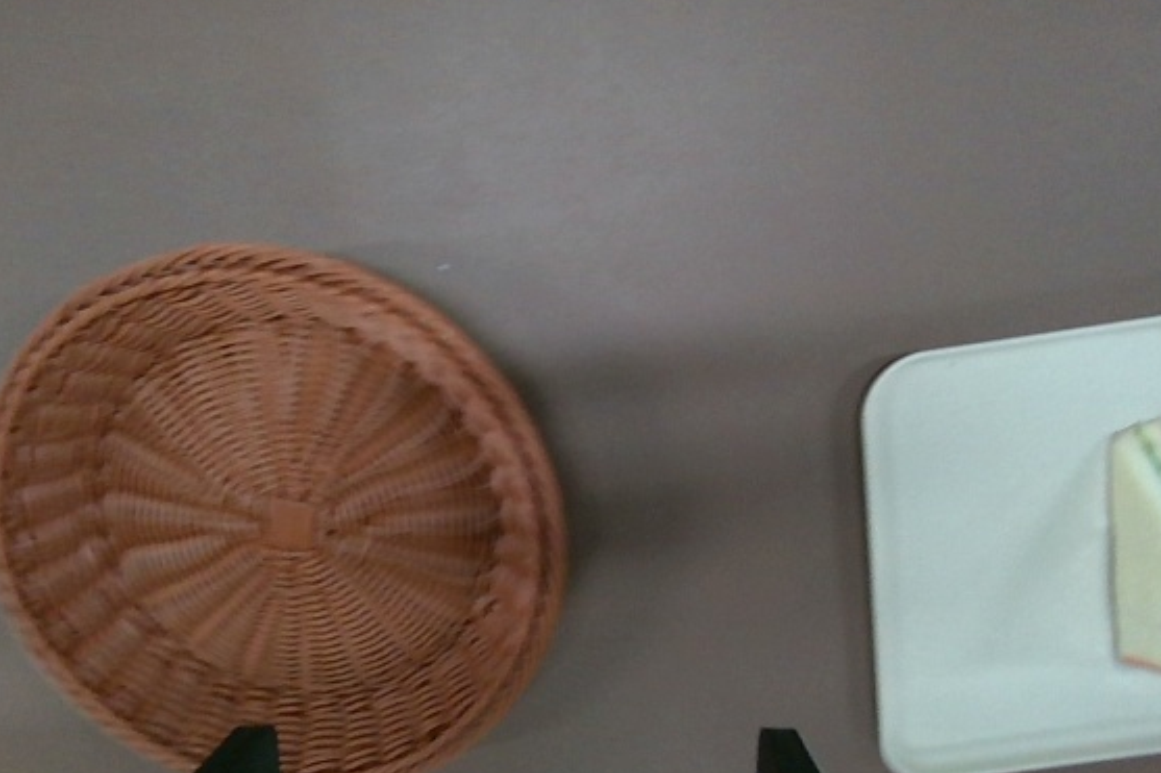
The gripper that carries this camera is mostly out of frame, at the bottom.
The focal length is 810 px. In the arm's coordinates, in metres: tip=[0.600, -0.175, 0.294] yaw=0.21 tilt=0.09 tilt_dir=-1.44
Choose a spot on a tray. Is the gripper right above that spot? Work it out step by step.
Tray: pixel (1003, 678)
Spot straight below the gripper: (562, 444)
Offset right in the picture ≈ 0.261 m
Offset up in the picture ≈ -0.148 m
Picture right, in the arm's axes = (cos(yaw), sin(yaw)) = (cos(0.21), sin(0.21)) = (0.978, 0.208)
Picture up, in the arm's axes = (-sin(yaw), cos(yaw)) = (-0.208, 0.978)
Move = offset right * picture right + offset up * picture up = 0.261 * (0.978, 0.208) + (-0.148) * (-0.208, 0.978) = (0.286, -0.090) m
New position = tip + move = (0.600, -0.175) + (0.286, -0.090) = (0.886, -0.265) m
Length of the move = sqrt(0.286^2 + (-0.090)^2) = 0.300 m
Lined up (within 0.02 m)? 0.300 >= 0.02, so no
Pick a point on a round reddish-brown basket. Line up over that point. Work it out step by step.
Round reddish-brown basket: pixel (272, 499)
Spot straight below the gripper: (562, 444)
Offset right in the picture ≈ -0.156 m
Offset up in the picture ≈ -0.024 m
Picture right, in the arm's axes = (cos(yaw), sin(yaw)) = (cos(0.21), sin(0.21)) = (0.978, 0.208)
Picture up, in the arm's axes = (-sin(yaw), cos(yaw)) = (-0.208, 0.978)
Move = offset right * picture right + offset up * picture up = -0.156 * (0.978, 0.208) + (-0.024) * (-0.208, 0.978) = (-0.148, -0.056) m
New position = tip + move = (0.600, -0.175) + (-0.148, -0.056) = (0.452, -0.231) m
Length of the move = sqrt((-0.148)^2 + (-0.056)^2) = 0.158 m
Already lined up (within 0.02 m)? 0.158 >= 0.02, so no
